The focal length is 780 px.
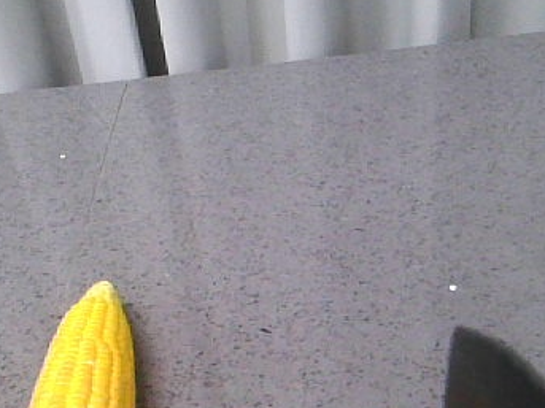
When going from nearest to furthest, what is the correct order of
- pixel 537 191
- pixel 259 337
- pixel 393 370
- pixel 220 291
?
pixel 393 370 → pixel 259 337 → pixel 220 291 → pixel 537 191

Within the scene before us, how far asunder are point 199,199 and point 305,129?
0.384 feet

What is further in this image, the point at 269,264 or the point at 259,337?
the point at 269,264

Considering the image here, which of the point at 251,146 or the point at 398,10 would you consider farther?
the point at 398,10

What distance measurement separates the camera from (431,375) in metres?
0.396

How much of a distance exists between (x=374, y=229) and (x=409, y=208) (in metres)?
0.032

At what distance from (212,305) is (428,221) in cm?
14.9

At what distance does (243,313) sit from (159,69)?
0.396m

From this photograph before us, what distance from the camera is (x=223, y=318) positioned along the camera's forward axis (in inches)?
17.37

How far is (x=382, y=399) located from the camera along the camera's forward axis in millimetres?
385

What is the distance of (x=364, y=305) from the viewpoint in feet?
1.448

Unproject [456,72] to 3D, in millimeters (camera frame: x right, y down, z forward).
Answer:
(153, -110, 678)

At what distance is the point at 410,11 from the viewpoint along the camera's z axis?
726mm

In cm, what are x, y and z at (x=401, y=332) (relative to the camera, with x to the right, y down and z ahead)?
(6.7, 6.8, 42.3)

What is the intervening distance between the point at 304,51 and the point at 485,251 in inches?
13.02

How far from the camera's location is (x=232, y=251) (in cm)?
49.3

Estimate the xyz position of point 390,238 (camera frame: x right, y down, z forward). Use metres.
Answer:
(0.071, 0.021, 0.491)

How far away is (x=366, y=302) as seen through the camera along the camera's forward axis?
44.4 centimetres

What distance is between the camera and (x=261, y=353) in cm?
41.6

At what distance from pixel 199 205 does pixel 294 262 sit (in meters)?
0.095

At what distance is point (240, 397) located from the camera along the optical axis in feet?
1.285

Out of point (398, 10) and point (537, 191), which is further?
point (398, 10)

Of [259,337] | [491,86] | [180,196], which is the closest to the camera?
[259,337]
